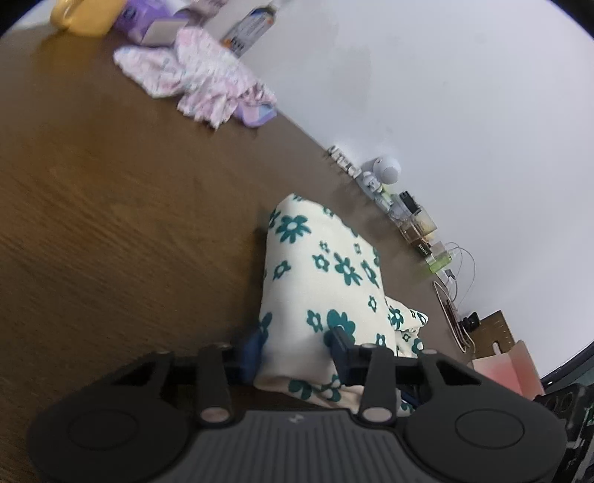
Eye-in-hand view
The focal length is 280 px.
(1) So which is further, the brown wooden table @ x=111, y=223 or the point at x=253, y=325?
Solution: The point at x=253, y=325.
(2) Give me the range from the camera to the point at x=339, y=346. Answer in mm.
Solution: Around 125 mm.
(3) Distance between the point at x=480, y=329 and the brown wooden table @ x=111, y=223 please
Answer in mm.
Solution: Around 1618 mm.
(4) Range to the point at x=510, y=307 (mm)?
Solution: Around 1310 mm.
